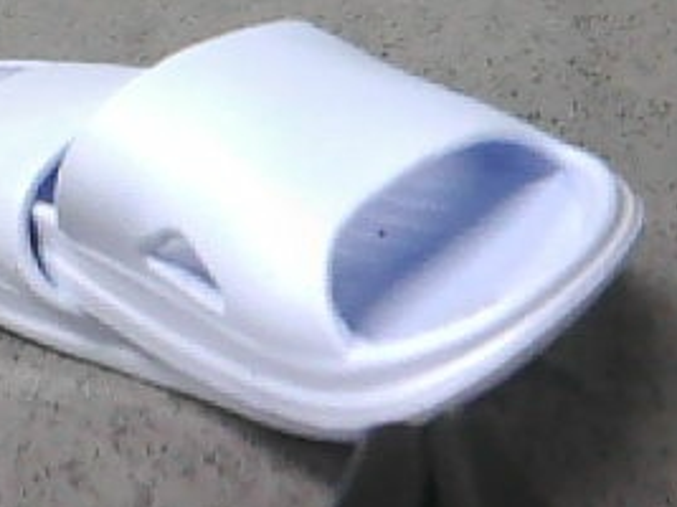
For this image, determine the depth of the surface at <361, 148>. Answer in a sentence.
From the lens, the surface at <361, 148> is about 0.263 metres away.
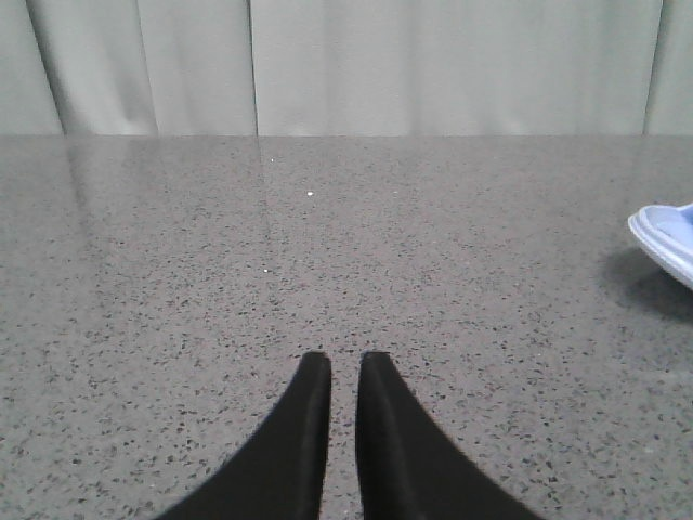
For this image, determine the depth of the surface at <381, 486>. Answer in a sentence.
From the lens, the surface at <381, 486> is about 0.079 metres away.
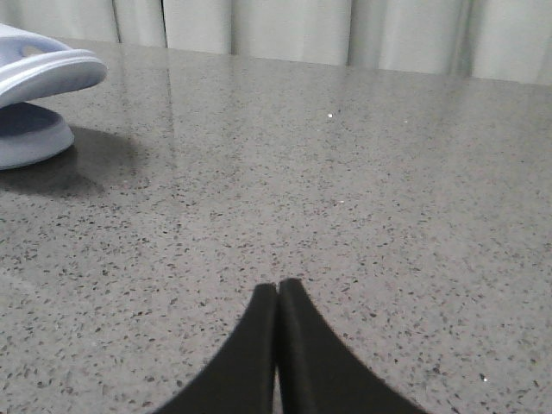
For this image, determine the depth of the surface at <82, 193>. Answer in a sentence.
From the lens, the surface at <82, 193> is about 0.270 metres away.
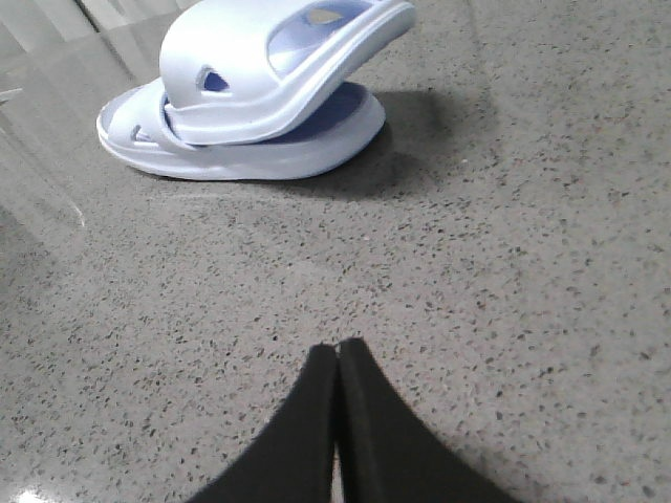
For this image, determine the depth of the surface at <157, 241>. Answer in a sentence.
From the lens, the surface at <157, 241> is about 0.314 metres away.
